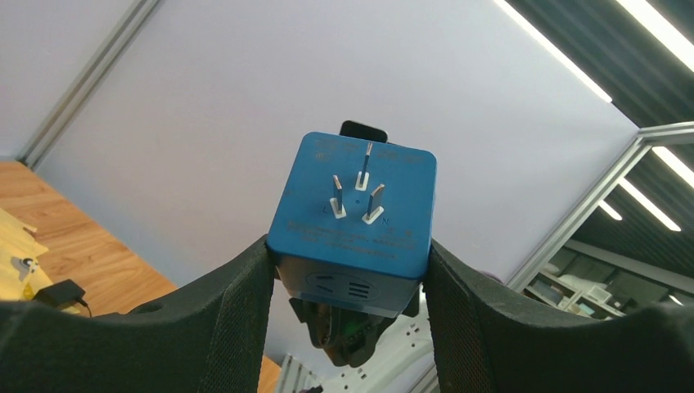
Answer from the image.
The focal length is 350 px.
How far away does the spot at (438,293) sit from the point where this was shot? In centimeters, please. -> about 12.2 centimeters
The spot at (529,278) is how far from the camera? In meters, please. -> about 0.801 meters
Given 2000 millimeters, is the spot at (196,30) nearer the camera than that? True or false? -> true
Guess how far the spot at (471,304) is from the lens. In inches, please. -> about 3.5 inches
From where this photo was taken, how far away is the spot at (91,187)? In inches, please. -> about 31.4 inches
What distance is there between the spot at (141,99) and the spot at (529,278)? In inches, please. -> about 38.0 inches
